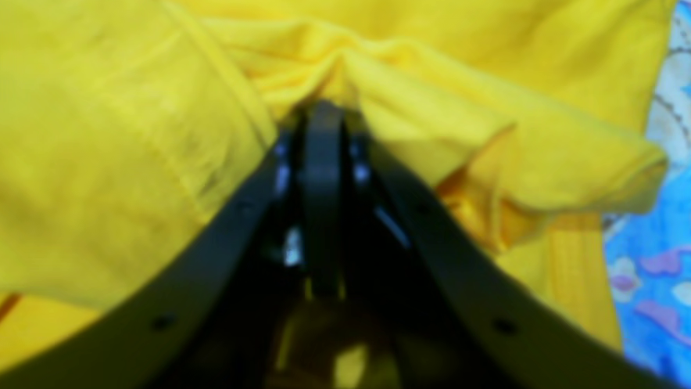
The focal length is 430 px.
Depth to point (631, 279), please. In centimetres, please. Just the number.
11.9

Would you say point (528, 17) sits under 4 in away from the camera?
no

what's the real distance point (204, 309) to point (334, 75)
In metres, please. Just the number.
0.078

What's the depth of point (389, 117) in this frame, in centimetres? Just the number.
11.5

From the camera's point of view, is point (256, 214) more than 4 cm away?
yes

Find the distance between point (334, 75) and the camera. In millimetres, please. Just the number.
118

